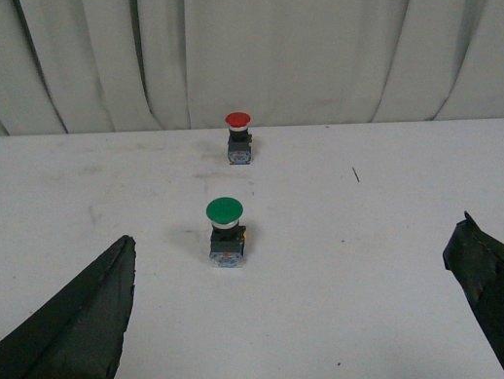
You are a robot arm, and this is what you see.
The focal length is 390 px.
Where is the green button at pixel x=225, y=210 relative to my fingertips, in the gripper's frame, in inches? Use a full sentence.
Using the gripper's own axes, the move from the fingertips to the green button at pixel x=225, y=210 is 1.2 in left, 7.3 in down and 9.4 in forward.
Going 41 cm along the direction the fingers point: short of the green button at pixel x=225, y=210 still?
no
